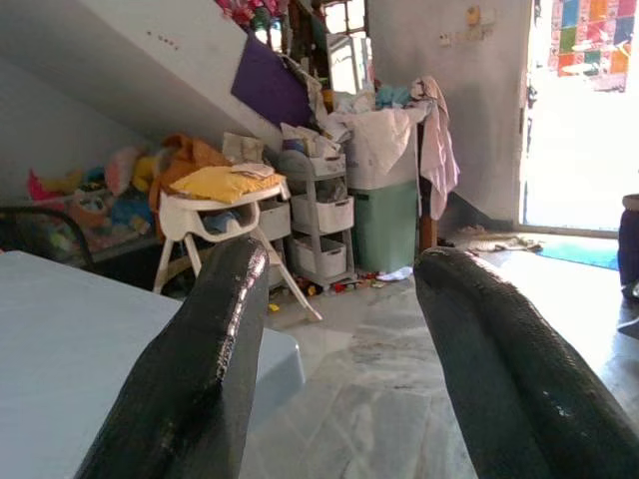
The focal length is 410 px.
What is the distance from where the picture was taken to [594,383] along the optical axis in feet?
0.194

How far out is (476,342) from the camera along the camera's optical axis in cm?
7.2

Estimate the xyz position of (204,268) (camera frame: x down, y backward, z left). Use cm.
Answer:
(0.6, -8.3, 2.5)

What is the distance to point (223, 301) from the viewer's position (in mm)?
70

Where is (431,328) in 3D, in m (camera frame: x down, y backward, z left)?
(0.022, -0.097, -0.026)

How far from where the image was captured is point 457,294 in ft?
0.262

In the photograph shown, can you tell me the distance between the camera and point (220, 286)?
7.5 centimetres

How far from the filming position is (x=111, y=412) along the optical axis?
0.059m

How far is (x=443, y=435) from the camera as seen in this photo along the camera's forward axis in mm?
1202

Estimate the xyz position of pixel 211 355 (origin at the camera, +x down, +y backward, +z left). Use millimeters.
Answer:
(18, -61, 17)

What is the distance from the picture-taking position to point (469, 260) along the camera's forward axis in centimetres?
8.7

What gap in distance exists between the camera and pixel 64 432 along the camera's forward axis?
29.6cm
